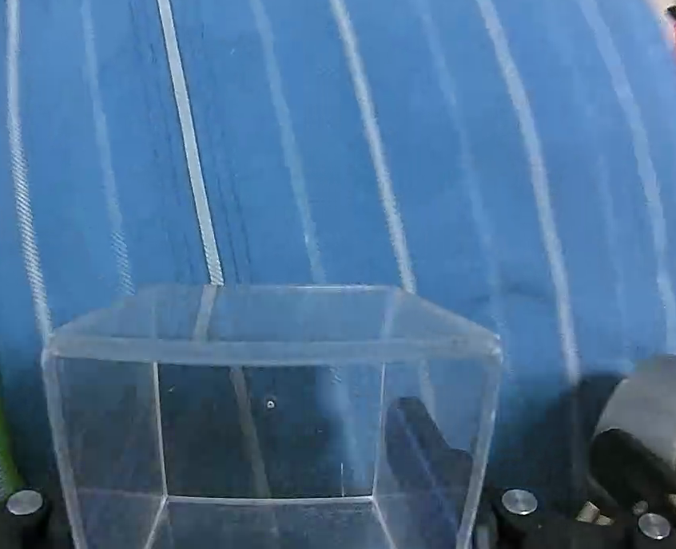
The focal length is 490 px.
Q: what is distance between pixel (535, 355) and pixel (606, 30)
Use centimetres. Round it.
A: 20
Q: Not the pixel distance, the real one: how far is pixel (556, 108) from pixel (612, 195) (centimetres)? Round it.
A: 6
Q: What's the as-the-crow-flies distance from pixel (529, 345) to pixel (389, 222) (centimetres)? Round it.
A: 9
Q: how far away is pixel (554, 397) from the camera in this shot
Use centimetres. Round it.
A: 23
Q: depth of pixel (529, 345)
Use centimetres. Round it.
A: 23
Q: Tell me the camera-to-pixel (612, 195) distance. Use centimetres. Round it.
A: 24
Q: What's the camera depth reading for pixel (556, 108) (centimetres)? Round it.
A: 23
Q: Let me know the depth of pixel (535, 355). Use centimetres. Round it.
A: 23
